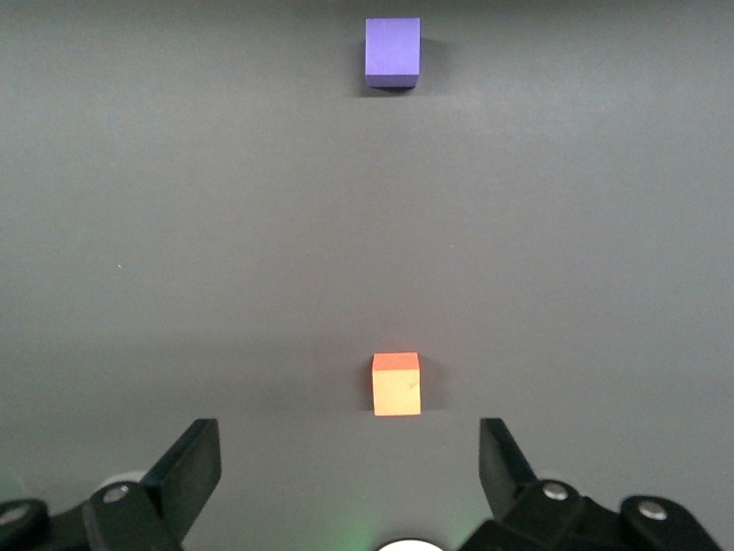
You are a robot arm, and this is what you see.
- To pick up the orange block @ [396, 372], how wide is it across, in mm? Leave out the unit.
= 59
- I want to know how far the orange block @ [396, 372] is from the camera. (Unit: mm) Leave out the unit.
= 572
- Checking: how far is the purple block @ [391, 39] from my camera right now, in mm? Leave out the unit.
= 498
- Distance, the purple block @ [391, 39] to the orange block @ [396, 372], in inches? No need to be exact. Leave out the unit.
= 16
